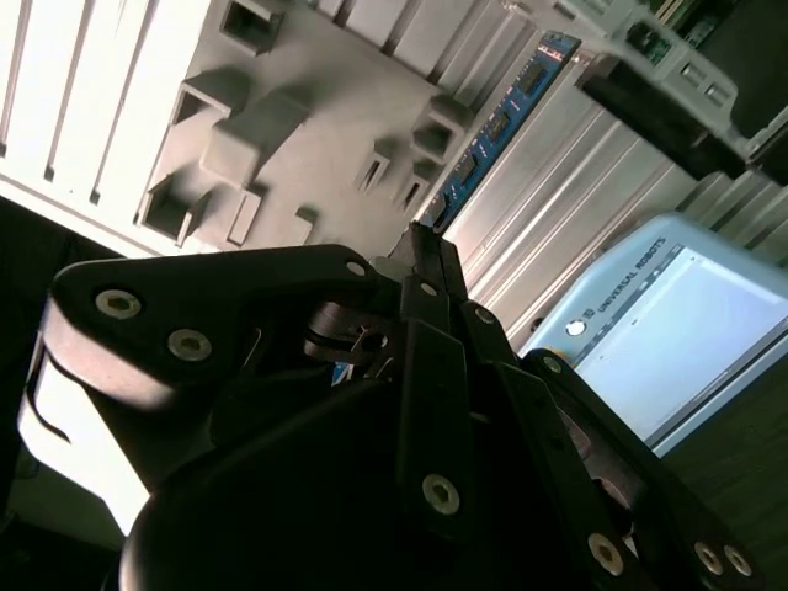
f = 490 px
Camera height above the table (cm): 39.5
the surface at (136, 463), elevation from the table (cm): 35.3
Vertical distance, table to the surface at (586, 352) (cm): 3.8
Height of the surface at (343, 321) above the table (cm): 30.6
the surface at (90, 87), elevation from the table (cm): 0.0
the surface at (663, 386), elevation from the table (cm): 2.6
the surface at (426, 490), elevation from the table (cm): 35.4
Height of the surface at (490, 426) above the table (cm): 32.8
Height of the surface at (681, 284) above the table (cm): 3.4
